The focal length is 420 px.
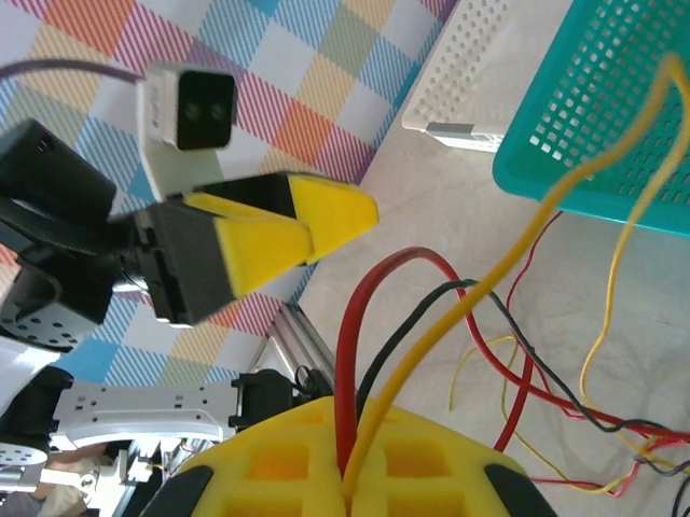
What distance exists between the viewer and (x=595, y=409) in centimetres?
32.5

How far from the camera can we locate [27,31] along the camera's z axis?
557 millimetres

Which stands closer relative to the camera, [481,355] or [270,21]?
[481,355]

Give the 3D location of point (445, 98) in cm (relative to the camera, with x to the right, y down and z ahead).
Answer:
(14.2, -21.7, 56.6)

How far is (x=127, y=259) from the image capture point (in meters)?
0.26

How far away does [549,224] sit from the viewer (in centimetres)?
41.4

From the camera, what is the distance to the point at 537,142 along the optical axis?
14.09 inches

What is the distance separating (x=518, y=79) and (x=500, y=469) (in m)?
0.56

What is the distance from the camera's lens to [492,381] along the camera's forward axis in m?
0.41

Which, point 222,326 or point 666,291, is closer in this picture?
point 666,291

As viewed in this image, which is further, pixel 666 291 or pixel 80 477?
pixel 80 477

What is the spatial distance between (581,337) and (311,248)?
0.29 meters

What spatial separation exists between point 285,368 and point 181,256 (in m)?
0.60

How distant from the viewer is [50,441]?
0.45 m

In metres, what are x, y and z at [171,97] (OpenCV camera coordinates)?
(-0.082, -0.080, 0.206)

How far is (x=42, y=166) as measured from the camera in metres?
0.23

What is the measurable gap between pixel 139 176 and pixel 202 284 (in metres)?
0.57
